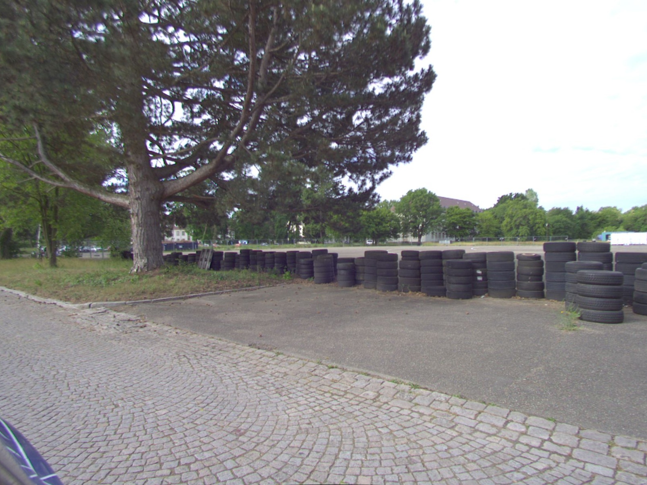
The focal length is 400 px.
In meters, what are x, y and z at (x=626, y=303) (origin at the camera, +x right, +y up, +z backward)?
(4.91, -0.96, -6.40)

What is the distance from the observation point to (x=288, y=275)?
17.7m

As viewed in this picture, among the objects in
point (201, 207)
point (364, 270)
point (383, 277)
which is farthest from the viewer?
point (201, 207)

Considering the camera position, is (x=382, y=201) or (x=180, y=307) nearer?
(x=180, y=307)

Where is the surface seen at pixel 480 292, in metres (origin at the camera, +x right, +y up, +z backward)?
(3.91, -1.20, -9.93)

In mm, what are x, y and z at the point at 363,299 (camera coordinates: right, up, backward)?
(1035, -1423, -10313)

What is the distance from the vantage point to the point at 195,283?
41.1 ft

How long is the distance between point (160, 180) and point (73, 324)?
8.28 metres

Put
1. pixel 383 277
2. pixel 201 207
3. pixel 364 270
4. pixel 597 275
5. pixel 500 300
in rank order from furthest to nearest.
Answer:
pixel 201 207, pixel 364 270, pixel 383 277, pixel 500 300, pixel 597 275

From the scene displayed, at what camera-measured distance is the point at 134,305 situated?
1018 cm

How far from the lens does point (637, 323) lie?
6.30 meters

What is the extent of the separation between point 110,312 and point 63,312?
176cm

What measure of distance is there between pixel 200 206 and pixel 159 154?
340cm

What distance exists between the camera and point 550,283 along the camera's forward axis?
29.7 ft

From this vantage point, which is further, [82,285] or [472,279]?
[82,285]

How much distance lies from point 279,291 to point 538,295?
718cm

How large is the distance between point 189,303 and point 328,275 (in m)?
5.10

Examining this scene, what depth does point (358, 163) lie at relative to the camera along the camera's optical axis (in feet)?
45.9

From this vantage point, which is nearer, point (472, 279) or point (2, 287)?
point (472, 279)

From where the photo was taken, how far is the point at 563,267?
8840mm

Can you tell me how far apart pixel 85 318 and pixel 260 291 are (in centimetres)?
517

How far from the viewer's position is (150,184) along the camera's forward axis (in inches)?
558

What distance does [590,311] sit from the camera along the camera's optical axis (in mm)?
6490
